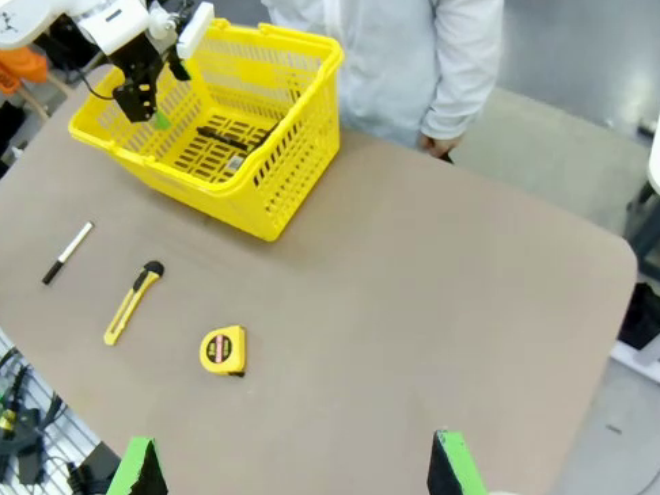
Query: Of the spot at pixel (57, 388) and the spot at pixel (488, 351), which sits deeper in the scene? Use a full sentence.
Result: From the camera's viewpoint, the farther of the spot at pixel (57, 388) and the spot at pixel (488, 351) is the spot at pixel (57, 388).
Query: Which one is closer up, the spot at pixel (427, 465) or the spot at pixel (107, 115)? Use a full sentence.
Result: Of the two, the spot at pixel (427, 465) and the spot at pixel (107, 115), the one nearest the camera is the spot at pixel (427, 465).
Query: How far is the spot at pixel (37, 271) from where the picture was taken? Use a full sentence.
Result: Looking through the camera, the spot at pixel (37, 271) is about 785 millimeters away.
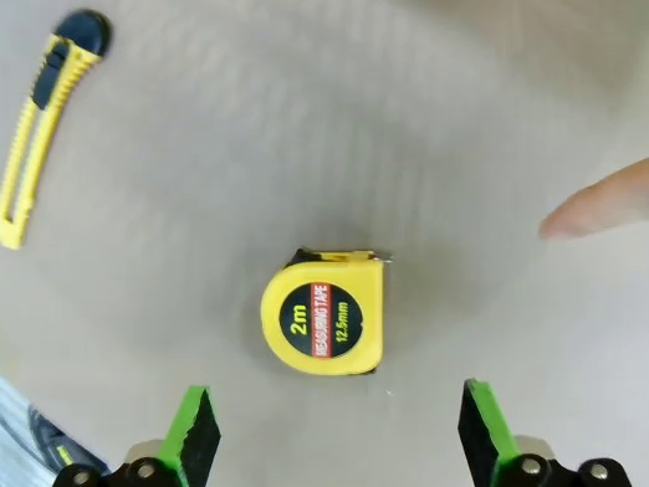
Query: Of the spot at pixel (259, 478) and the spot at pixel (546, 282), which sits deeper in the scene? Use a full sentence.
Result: From the camera's viewpoint, the farther of the spot at pixel (259, 478) and the spot at pixel (546, 282) is the spot at pixel (259, 478).
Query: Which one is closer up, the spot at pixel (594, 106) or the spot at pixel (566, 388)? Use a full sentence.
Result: Of the two, the spot at pixel (594, 106) and the spot at pixel (566, 388), the one nearest the camera is the spot at pixel (594, 106).
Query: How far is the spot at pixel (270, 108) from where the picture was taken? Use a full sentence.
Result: Looking through the camera, the spot at pixel (270, 108) is about 204 millimeters away.
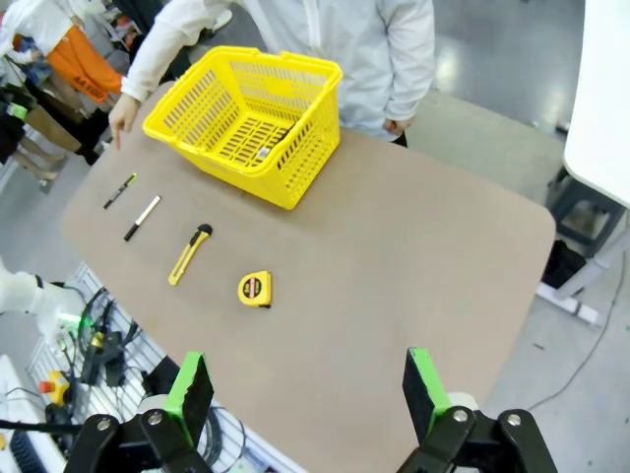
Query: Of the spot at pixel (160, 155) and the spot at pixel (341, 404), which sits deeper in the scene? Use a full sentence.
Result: From the camera's viewpoint, the farther of the spot at pixel (160, 155) and the spot at pixel (341, 404) is the spot at pixel (160, 155).
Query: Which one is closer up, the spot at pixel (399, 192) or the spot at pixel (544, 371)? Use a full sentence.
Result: Of the two, the spot at pixel (399, 192) and the spot at pixel (544, 371), the one nearest the camera is the spot at pixel (399, 192).
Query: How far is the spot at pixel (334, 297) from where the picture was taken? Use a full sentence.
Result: Looking through the camera, the spot at pixel (334, 297) is about 601 millimeters away.
